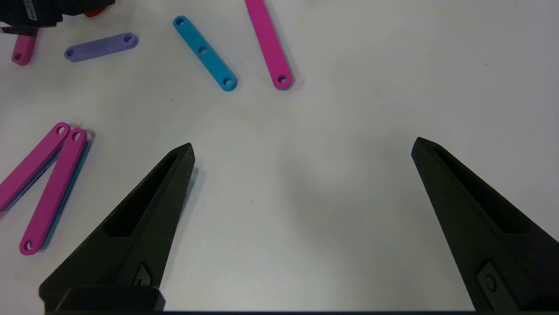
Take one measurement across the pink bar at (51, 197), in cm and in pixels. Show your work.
True size ≈ 12.9 cm
Edges: (26, 255), (81, 129)
Apparent size = √((81 - 26)² + (255 - 129)²) = 137 px
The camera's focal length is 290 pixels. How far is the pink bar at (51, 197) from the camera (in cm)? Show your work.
Depth = focal length × true size / apparent size = 290 × 12.9 / 137 = 27.3 cm
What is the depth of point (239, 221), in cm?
26.3
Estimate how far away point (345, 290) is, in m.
0.24
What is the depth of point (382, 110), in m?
0.28
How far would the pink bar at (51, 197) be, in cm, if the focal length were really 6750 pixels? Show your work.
Depth = focal length × true size / apparent size = 6750 × 12.9 / 137 = 635.6 cm
